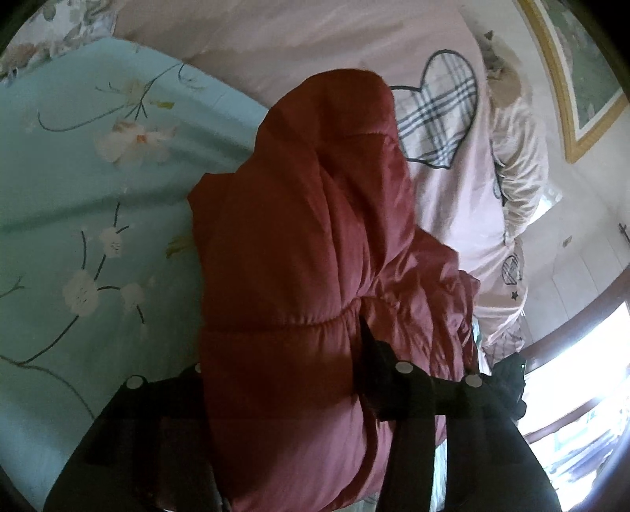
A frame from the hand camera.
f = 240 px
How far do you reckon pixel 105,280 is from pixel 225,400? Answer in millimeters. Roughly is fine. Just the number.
119
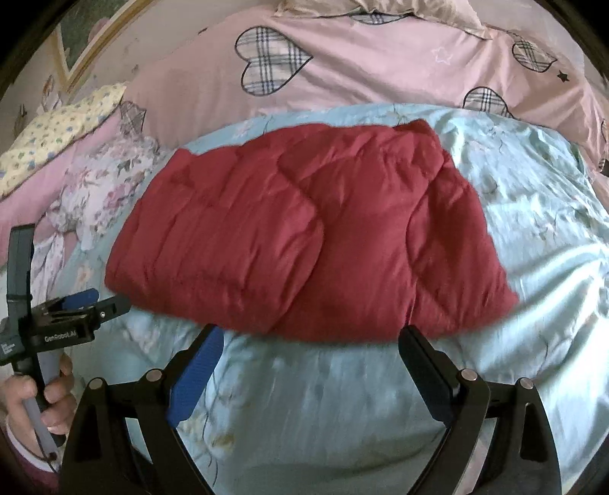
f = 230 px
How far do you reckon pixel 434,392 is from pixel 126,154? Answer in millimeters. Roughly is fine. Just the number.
899
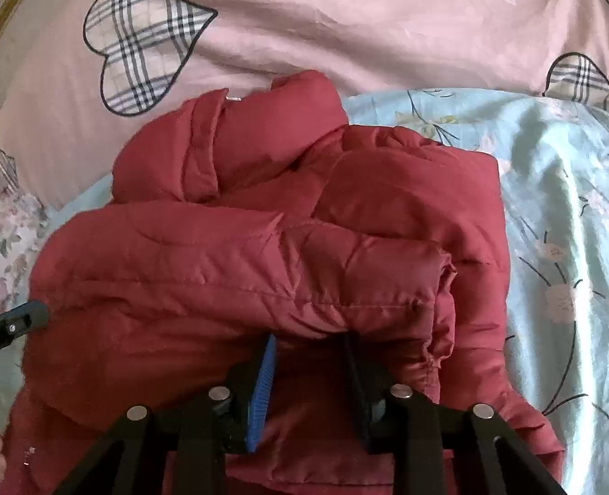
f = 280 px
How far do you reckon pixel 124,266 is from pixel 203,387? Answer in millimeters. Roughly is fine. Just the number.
75
